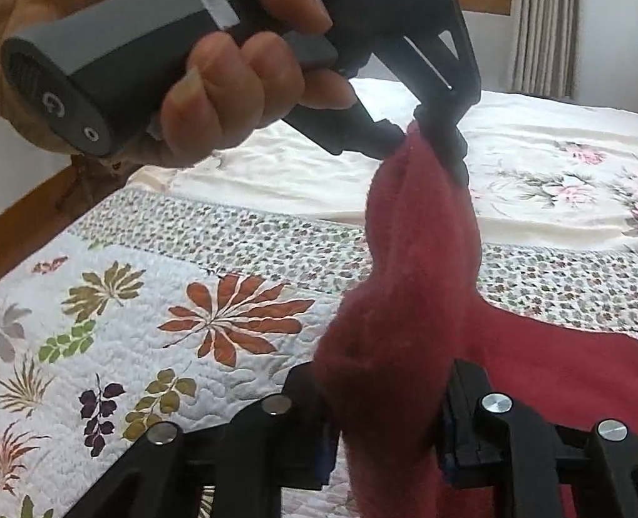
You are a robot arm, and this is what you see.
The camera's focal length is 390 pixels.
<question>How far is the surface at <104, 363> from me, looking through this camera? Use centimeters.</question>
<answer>38.9 cm</answer>
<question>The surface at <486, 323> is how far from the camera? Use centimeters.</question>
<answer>41.0 cm</answer>
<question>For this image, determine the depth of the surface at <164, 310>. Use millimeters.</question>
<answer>461 mm</answer>
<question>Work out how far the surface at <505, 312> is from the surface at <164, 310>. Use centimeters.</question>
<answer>41.7 cm</answer>
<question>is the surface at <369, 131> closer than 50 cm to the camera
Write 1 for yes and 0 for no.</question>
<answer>1</answer>
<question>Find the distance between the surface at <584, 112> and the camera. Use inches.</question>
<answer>37.8 in</answer>
